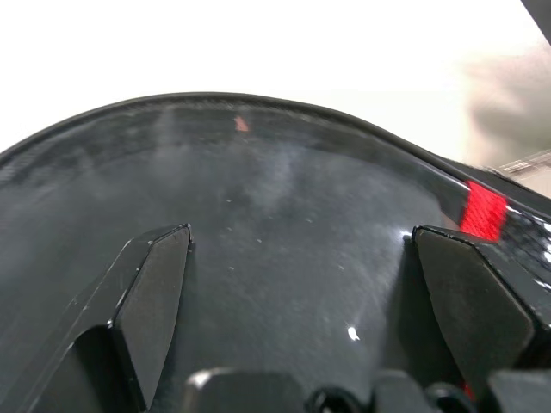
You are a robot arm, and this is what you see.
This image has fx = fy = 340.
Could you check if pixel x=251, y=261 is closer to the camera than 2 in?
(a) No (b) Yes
a
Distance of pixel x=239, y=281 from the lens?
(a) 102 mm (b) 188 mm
a
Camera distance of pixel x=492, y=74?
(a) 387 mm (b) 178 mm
b
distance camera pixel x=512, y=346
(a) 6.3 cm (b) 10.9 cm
a
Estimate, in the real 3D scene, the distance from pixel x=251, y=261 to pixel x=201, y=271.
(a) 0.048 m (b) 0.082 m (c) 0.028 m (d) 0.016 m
d
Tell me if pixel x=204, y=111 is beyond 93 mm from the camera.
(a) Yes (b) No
a
